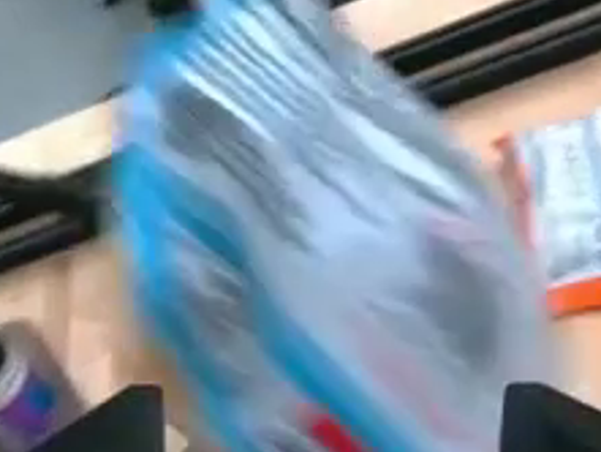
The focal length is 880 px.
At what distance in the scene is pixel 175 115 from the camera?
0.420 ft

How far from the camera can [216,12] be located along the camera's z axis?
0.464 feet

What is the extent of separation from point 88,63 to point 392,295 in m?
2.55

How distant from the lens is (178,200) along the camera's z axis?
0.12 m

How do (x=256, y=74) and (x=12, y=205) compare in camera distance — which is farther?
(x=12, y=205)

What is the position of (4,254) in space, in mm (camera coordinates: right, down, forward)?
(-249, 24, 721)

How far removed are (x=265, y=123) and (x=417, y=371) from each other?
0.04 metres

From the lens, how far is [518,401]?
0.339ft

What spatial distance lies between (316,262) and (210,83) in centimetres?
3.1

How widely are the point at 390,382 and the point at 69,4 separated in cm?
292.2

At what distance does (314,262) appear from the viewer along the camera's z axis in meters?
0.13

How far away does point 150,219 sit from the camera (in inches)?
4.91

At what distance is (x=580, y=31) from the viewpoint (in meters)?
0.67

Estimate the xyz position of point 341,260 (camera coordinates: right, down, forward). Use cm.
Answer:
(0.6, 0.5, 13.1)

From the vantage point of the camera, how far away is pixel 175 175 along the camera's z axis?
126 millimetres

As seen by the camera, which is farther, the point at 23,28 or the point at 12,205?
the point at 23,28

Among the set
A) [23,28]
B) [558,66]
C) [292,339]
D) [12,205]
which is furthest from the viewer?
[23,28]
